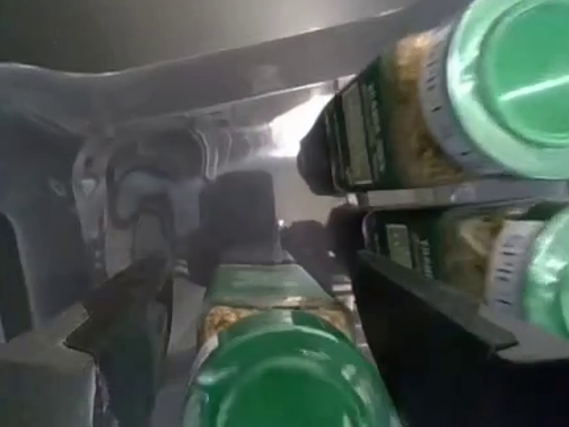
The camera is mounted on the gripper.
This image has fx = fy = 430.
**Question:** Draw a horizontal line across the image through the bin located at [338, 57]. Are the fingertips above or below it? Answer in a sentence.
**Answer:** The fingertips appear below the bin located at [338, 57] in the image.

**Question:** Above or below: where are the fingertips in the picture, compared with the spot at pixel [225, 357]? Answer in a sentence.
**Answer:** The fingertips appear above the spot at pixel [225, 357] in the picture.

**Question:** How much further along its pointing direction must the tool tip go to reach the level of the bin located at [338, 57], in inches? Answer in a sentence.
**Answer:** Along the tool axis, the bin located at [338, 57] sits beyond the tool tip by 4.5 in.

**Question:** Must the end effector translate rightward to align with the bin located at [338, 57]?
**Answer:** yes

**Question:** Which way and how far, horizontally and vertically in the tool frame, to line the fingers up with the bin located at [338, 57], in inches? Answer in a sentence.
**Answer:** To line the gripper up with the bin located at [338, 57] in its own frame, it should move 1.7 in right and 1.8 in up.

